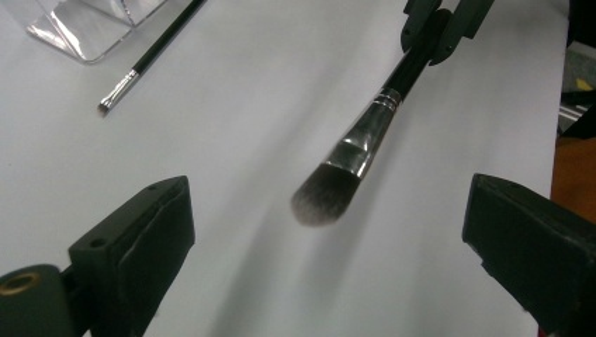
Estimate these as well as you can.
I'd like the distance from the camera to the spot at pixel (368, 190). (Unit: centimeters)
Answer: 18.8cm, roughly.
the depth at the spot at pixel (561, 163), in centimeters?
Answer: Close to 26.0cm.
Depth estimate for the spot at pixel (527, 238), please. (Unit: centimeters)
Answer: 7.0cm or so.
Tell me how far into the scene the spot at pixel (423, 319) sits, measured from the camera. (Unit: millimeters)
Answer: 159mm.
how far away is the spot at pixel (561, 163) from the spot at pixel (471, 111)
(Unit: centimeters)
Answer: About 11.1cm.
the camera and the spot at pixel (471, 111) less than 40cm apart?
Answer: yes
